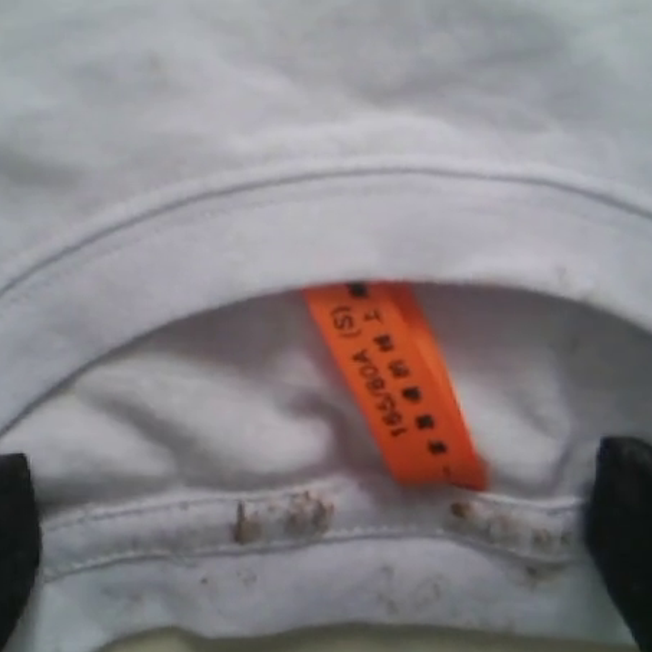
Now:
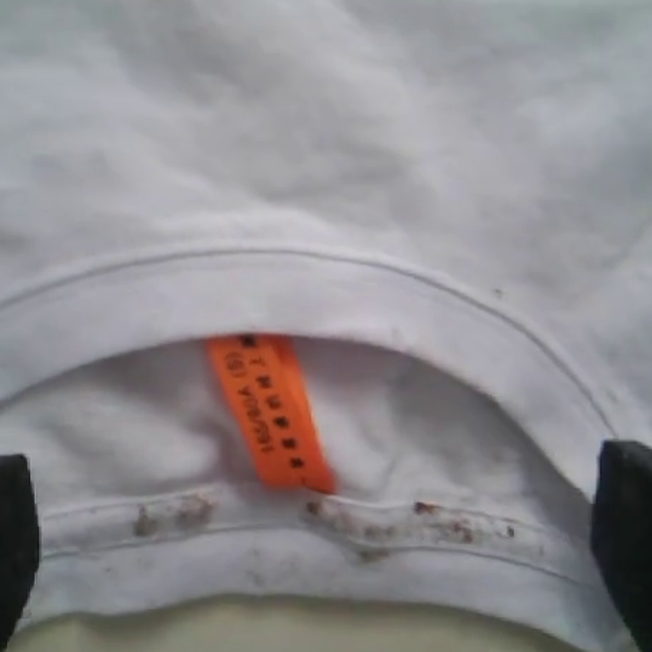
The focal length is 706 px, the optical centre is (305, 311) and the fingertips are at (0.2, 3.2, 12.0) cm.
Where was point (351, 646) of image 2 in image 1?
out of view
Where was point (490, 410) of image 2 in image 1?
out of view
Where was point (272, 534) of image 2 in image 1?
[408, 546]
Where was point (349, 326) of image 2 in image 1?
[494, 266]
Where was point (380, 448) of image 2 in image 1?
[549, 429]
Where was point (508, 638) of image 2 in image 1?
out of view
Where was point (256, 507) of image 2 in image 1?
[386, 510]
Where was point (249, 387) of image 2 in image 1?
[366, 351]
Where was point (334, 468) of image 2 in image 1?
[487, 456]
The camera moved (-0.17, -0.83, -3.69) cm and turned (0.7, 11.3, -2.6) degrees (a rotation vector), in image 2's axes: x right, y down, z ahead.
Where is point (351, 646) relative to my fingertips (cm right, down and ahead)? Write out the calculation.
In image 1: out of view, so can't triangulate
Depth by eye ≈ 17.0 cm
Right of the camera = (x - centre x) * depth / focal length = (351 - 305) * 17.0 / 706 = 1.1 cm
Down from the camera = (y - centre y) * depth / focal length = (646 - 311) * 17.0 / 706 = 8.1 cm
Offset = (right, down, depth) - fingertips = (1.1, 8.1, 17.0) - (0.2, 3.2, 12.0) = (0.9, 4.9, 5.0) cm
Between the fingers? no
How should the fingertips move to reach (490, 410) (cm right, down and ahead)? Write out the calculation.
In image 1: out of view, so can't triangulate
Depth by eye ≈ 16.6 cm
Right of the camera = (x - centre x) * depth / focal length = (490 - 305) * 16.6 / 706 = 4.3 cm
Down from the camera = (y - centre y) * depth / focal length = (410 - 311) * 16.6 / 706 = 2.3 cm
Offset = (right, down, depth) - fingertips = (4.3, 2.3, 16.6) - (0.2, 3.2, 12.0) = (4.1, -0.9, 4.6) cm
Between the fingers? no
